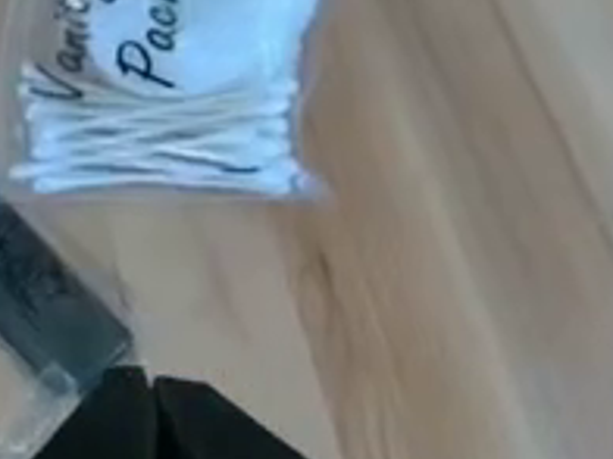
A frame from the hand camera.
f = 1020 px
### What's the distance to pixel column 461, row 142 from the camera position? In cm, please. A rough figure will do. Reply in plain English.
The distance between the lens and pixel column 461, row 142 is 29 centimeters.

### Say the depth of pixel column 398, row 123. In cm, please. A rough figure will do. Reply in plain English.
The camera is separated from pixel column 398, row 123 by 29 centimeters.

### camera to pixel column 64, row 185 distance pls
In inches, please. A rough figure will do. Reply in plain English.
Measured from the camera, pixel column 64, row 185 is 11 inches away.

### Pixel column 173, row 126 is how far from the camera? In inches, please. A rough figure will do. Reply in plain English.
In this image, the depth of pixel column 173, row 126 is roughly 11 inches.

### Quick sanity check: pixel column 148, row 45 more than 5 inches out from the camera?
yep

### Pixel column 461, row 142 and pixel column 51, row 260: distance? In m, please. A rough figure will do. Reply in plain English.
Pixel column 461, row 142 and pixel column 51, row 260 sit about 0.12 meters from each other.

